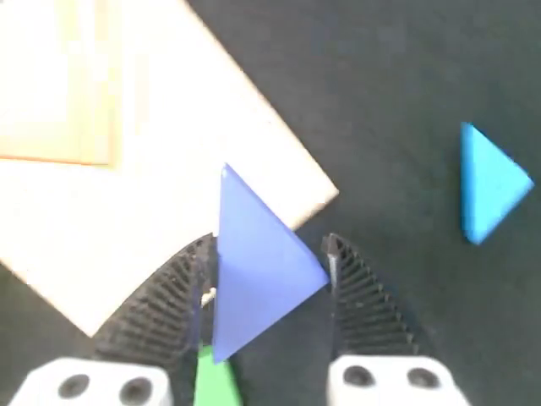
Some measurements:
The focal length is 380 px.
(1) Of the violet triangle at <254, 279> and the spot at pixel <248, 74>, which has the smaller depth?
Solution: The violet triangle at <254, 279>
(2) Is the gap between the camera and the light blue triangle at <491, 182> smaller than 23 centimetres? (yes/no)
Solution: Yes
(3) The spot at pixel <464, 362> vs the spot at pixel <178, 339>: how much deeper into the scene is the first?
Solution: 11.0 centimetres
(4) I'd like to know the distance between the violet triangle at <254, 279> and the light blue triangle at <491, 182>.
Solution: 11.1 centimetres
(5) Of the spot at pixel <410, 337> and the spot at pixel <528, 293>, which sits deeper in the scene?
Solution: The spot at pixel <528, 293>
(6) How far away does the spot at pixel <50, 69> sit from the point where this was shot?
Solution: 13.8 centimetres
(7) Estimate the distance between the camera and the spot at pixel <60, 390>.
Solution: 7.1 centimetres
